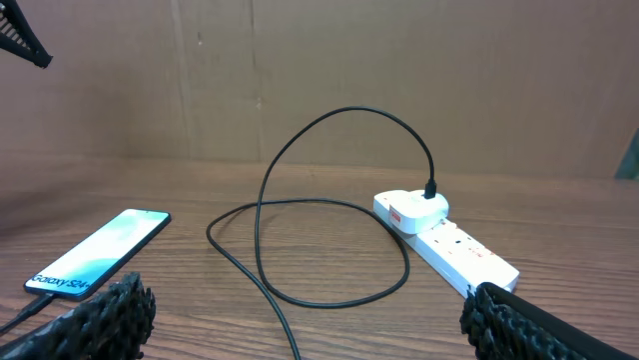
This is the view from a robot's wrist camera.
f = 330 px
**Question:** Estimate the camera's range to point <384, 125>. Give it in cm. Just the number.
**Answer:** 60.2

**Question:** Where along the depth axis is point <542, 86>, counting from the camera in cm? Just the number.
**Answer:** 54.7

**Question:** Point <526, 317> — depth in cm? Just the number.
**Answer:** 7.3

